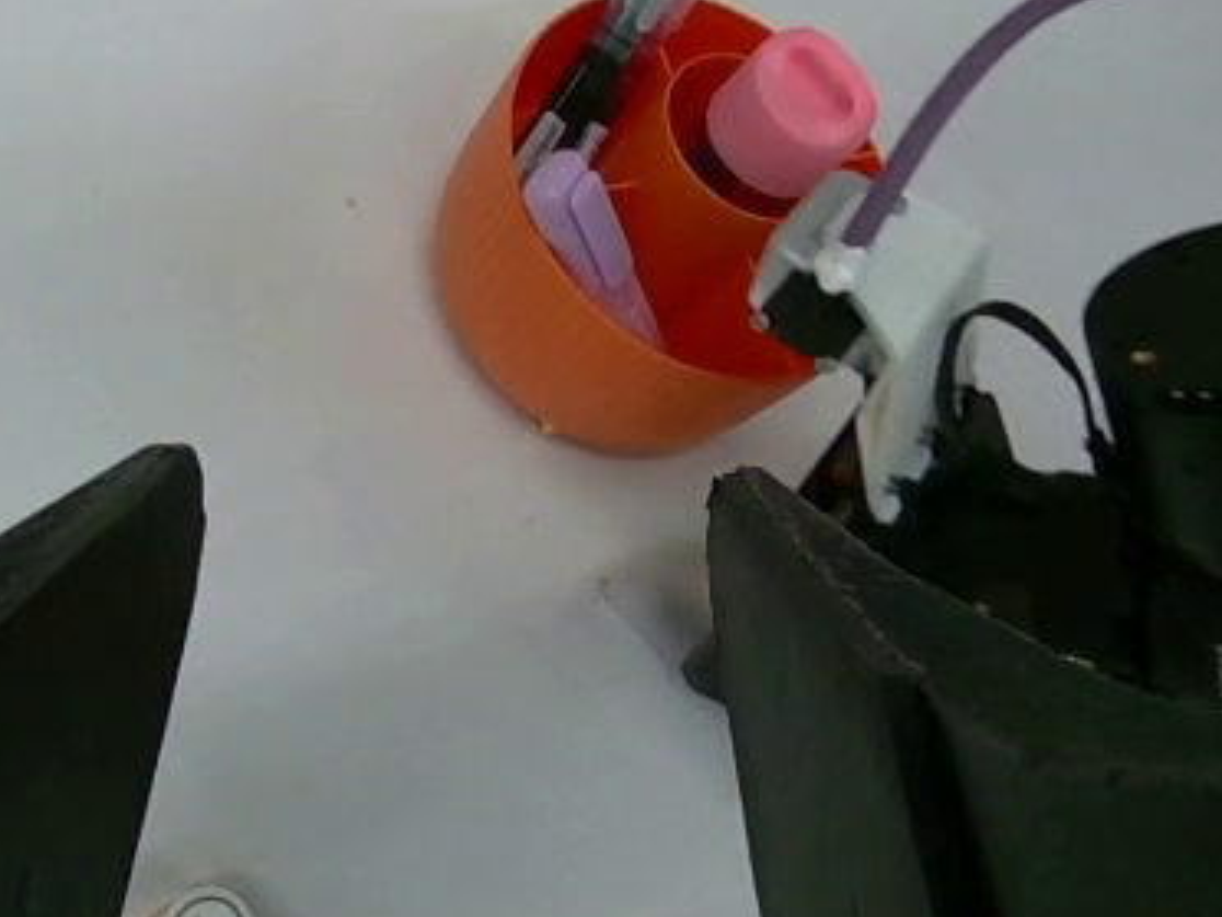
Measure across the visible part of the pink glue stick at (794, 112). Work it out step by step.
Physical size ~ 4.7 cm
Opposite edges: (735, 172), (851, 56)
Apparent size = sqrt((851 - 735)**2 + (172 - 56)**2) = 164 px
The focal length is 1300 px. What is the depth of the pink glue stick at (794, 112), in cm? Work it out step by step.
Depth = focal length * physical size / apparent size = 1300 * 4.7 / 164 = 37.3 cm
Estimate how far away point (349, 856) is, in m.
0.388
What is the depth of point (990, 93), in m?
0.653
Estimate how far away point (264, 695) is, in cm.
39.8
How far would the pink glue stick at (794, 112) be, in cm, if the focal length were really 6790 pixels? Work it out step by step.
Depth = focal length * physical size / apparent size = 6790 * 4.7 / 164 = 194.6 cm
